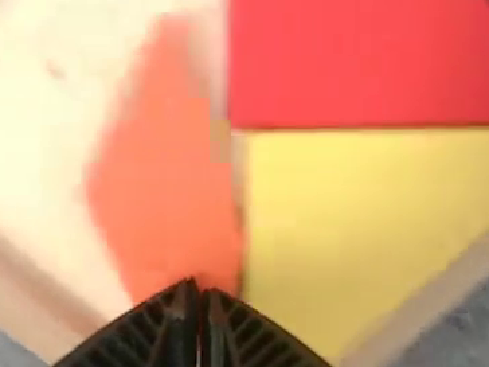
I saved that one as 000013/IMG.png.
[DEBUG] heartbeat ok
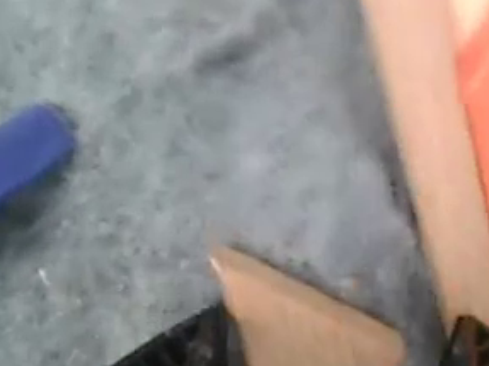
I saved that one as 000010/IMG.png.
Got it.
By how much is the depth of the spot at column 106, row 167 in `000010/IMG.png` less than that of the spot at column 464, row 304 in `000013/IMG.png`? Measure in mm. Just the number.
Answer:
20
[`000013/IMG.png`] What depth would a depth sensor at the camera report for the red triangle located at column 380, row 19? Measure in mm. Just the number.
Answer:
110
